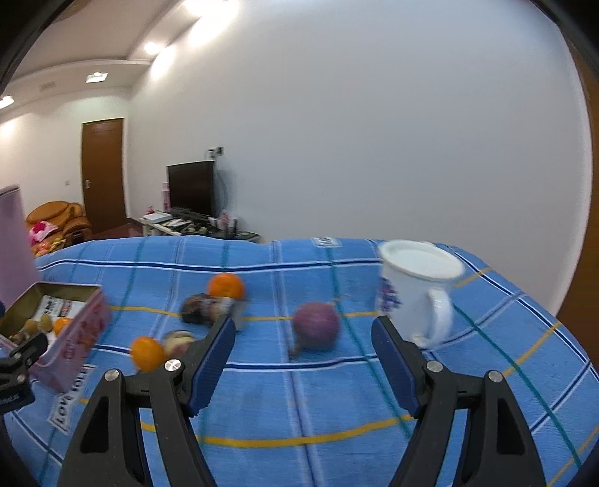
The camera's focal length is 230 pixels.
**the round purple root vegetable @ column 315, row 320 broader than 6.9 cm
Answer yes or no.**
No

**Seen from the camera, which is farther off, the dark monitor or the white mug?**
The dark monitor

**Find the distance between the small orange @ column 225, row 284 and the camera. (Unit: cm)**
27.2 cm

**How far is the round purple root vegetable @ column 315, row 320 from me, looking through this camera? (Unit: cm)**
21.1 cm

